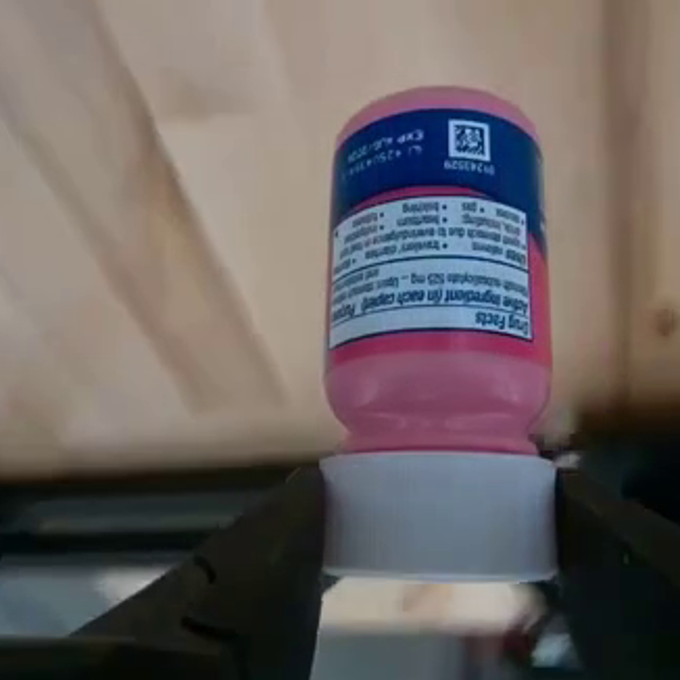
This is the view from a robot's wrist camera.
> Give your best guess for how wide the pink bottle at 439,263 is. Tell me briefly.
3.4 cm wide.
> Set the gripper width for the white cap: how wide is it? Tell me briefly.
Just about 1.7 cm.
> Before I go further, how long is the pink bottle at 439,263? Tell me briefly.
Around 5.7 cm, longest side.
> What's the distance between the pink bottle at 439,263 and the white cap at 439,512? Answer in a sentence.
That's roughly 3.6 cm.
